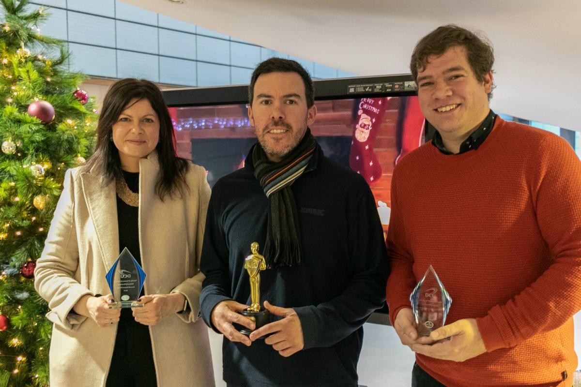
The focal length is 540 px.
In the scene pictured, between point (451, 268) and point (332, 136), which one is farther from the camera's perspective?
point (332, 136)

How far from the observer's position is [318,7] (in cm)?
360

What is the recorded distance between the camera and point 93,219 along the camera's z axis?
2.15 meters

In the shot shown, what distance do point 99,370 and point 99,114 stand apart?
1037mm

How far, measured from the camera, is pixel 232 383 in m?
1.97

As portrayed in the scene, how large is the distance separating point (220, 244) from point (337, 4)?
205 centimetres

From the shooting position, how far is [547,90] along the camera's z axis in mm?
4688

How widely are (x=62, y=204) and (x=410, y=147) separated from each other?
177 cm

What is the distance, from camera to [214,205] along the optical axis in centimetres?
216

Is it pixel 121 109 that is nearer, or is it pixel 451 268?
pixel 451 268

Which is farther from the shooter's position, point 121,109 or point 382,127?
point 382,127

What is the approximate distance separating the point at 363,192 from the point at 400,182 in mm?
139

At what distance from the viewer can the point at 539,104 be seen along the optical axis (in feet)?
17.5

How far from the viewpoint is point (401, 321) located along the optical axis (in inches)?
68.1

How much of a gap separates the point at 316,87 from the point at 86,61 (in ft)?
46.5

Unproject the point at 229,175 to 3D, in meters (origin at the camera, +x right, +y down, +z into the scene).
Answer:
(-0.25, -0.07, 2.20)

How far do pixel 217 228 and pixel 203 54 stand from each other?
703 inches

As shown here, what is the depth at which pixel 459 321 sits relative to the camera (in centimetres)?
156

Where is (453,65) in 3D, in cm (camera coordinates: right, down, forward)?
(53, -41, 174)

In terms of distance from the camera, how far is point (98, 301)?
201 centimetres

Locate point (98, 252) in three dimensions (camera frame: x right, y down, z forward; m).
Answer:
(-0.77, 0.24, 2.17)

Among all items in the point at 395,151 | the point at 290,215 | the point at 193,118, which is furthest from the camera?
the point at 193,118

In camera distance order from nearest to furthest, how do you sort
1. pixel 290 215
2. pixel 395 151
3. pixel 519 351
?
pixel 519 351, pixel 290 215, pixel 395 151
